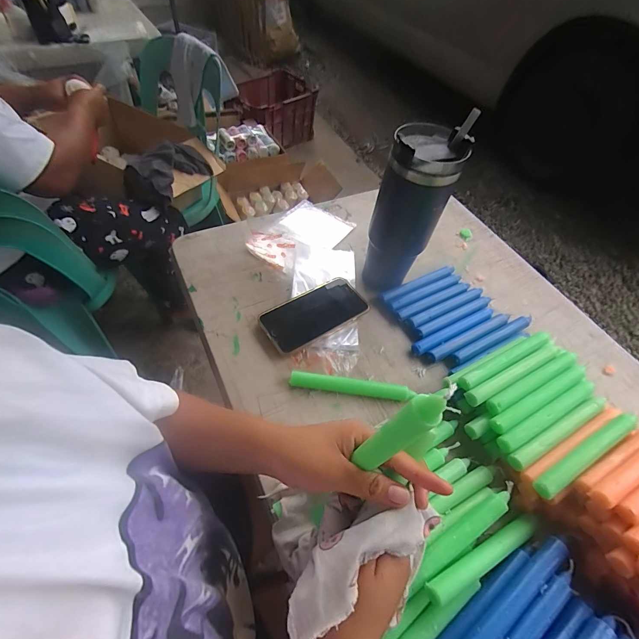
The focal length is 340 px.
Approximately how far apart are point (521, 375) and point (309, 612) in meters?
0.362

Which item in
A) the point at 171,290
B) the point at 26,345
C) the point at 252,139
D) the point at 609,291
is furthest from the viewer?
the point at 609,291

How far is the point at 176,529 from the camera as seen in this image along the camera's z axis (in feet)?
0.847

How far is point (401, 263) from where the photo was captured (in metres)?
0.503

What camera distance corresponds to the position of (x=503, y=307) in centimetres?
55.6

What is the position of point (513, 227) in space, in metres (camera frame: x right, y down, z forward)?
(1.032, -0.496, 1.824)

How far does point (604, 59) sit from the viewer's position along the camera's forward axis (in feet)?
5.433

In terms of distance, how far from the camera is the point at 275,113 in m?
1.814

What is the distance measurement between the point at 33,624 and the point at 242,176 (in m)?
1.429

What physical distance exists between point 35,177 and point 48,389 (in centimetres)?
54.9

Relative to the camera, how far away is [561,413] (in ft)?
1.352

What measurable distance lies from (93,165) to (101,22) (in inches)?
23.92

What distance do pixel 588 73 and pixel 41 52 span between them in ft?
7.573

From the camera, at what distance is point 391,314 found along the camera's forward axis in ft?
1.705

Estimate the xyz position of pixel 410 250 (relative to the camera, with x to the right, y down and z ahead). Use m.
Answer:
(0.128, -0.098, 0.479)

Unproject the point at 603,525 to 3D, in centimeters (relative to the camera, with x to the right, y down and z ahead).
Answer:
(27.6, 19.9, 33.7)

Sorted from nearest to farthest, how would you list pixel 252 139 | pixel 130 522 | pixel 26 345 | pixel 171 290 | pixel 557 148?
pixel 26 345 < pixel 130 522 < pixel 171 290 < pixel 252 139 < pixel 557 148

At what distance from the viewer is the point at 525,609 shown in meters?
0.313

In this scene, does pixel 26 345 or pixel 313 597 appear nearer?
pixel 26 345

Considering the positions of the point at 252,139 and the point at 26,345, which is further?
the point at 252,139

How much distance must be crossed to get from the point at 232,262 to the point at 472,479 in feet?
1.479

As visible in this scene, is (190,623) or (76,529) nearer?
(76,529)

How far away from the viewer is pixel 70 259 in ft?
2.263
